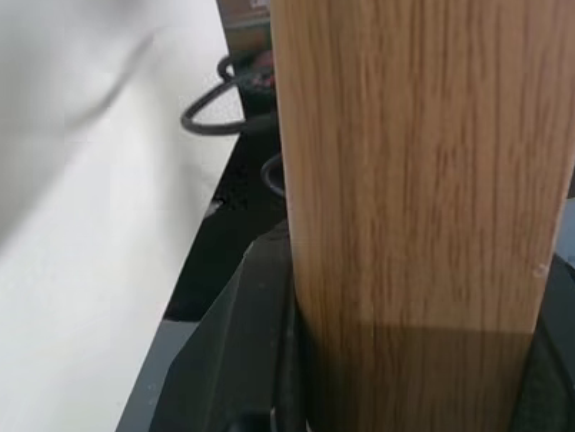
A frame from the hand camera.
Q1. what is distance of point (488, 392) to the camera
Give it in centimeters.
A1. Around 6.9 centimeters

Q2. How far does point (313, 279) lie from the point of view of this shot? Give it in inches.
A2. Around 2.6 inches

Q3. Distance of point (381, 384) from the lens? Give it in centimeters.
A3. Around 6.9 centimeters

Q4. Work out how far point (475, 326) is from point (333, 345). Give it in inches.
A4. Around 0.7 inches

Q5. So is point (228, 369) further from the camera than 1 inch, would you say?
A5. Yes

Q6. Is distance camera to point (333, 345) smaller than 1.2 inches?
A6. No

